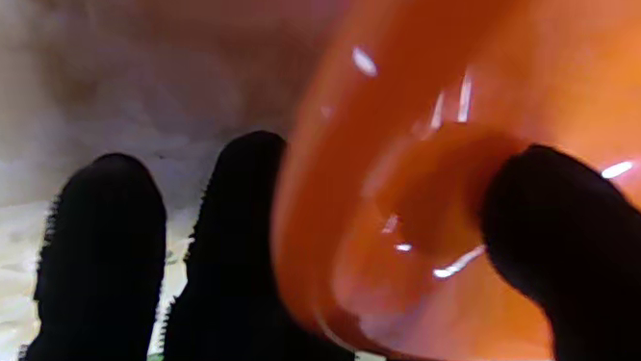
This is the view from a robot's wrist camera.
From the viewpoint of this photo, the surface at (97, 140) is 10.6 centimetres away.
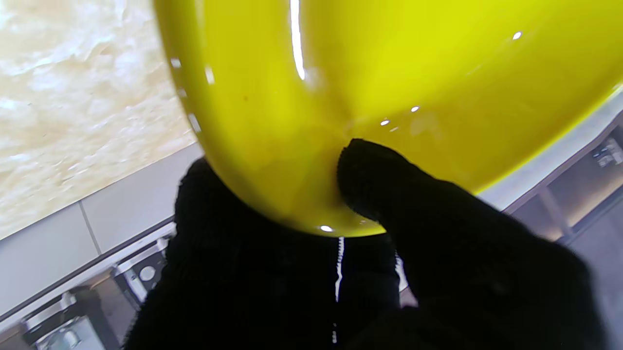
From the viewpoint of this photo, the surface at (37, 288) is 37.5 centimetres away.
